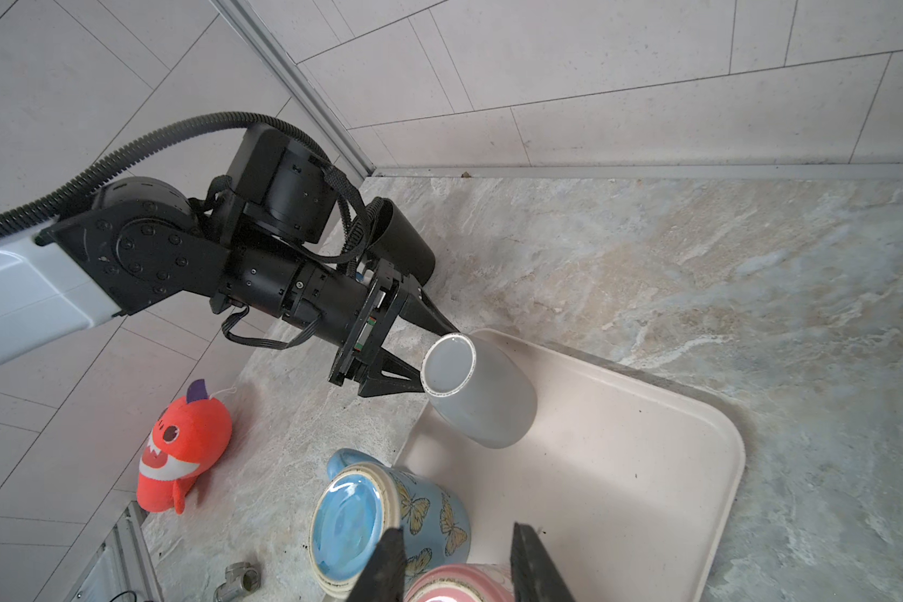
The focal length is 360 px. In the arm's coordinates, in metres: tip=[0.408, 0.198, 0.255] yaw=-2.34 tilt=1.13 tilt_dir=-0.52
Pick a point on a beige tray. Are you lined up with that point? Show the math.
Beige tray: pixel (621, 475)
Where the gripper would land, going straight down: (604, 584)
Error right in the picture ≈ 0.029 m
Error up in the picture ≈ 0.067 m
Picture right, in the arm's axes = (cos(yaw), sin(yaw)) = (cos(-2.34), sin(-2.34)) = (-0.696, -0.718)
Picture up, in the arm's axes = (-sin(yaw), cos(yaw)) = (0.718, -0.696)
Move = error right × picture right + error up × picture up = 0.029 × (-0.696, -0.718) + 0.067 × (0.718, -0.696) = (0.028, -0.067) m
New position = tip + move = (0.408, 0.198) + (0.028, -0.067) = (0.436, 0.131) m
Length of the move = √(0.028² + (-0.067)²) = 0.073 m
Lined up (within 0.02 m)? 0.073 ≥ 0.02, so no
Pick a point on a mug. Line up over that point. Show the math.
Mug: pixel (373, 498)
Where the gripper would land, going straight down: (604, 584)
Error right in the picture ≈ -0.128 m
Error up in the picture ≈ 0.049 m
Picture right, in the arm's axes = (cos(yaw), sin(yaw)) = (cos(-2.34), sin(-2.34)) = (-0.696, -0.718)
Picture up, in the arm's axes = (-sin(yaw), cos(yaw)) = (0.718, -0.696)
Move = error right × picture right + error up × picture up = -0.128 × (-0.696, -0.718) + 0.049 × (0.718, -0.696) = (0.124, 0.058) m
New position = tip + move = (0.408, 0.198) + (0.124, 0.058) = (0.532, 0.256) m
Length of the move = √(0.124² + 0.058²) = 0.137 m
Lined up to begin with (within 0.02 m)? 0.137 ≥ 0.02, so no
